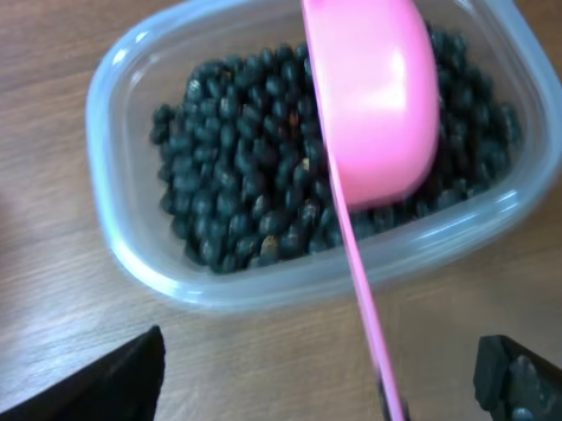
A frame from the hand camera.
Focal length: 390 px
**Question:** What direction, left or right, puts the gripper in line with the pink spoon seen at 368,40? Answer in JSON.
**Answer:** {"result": "right"}

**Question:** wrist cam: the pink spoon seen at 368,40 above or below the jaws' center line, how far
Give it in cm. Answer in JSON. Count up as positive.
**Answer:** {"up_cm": 7.0}

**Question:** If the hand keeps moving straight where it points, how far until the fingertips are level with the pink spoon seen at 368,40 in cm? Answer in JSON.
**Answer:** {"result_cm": 4.1}

